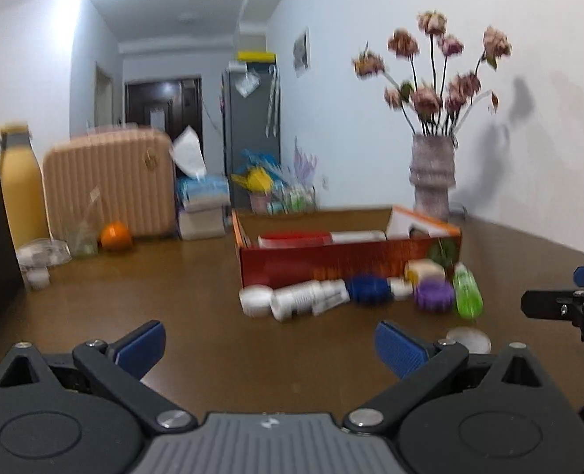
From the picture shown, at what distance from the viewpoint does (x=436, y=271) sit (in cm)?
40.2

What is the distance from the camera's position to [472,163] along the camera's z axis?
91.9 cm

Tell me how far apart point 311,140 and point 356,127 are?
72.7 cm

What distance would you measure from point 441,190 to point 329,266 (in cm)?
57.1

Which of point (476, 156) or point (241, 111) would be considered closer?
point (476, 156)

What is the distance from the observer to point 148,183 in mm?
633

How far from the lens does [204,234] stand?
701mm

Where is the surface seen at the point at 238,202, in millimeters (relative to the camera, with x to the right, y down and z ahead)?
(-545, -353, 3326)

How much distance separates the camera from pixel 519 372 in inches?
3.00

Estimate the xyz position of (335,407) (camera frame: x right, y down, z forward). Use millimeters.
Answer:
(34, 126, 219)

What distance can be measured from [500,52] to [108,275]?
3.144ft

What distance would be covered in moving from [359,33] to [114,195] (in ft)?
4.904

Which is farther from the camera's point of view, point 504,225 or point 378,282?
point 504,225

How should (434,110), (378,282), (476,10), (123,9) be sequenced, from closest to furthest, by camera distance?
(378,282), (434,110), (476,10), (123,9)

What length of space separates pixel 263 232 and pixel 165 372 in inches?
14.92

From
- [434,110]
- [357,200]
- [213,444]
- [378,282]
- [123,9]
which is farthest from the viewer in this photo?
[123,9]

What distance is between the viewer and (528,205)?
72.2 centimetres

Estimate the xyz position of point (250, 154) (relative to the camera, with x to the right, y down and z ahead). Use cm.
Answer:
(-36.0, -73.1, 283.9)

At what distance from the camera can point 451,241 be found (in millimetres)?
441

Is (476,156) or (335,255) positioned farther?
(476,156)

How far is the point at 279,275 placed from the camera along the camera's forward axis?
1.311 ft

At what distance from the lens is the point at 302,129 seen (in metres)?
2.552

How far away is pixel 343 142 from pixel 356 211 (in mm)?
1339
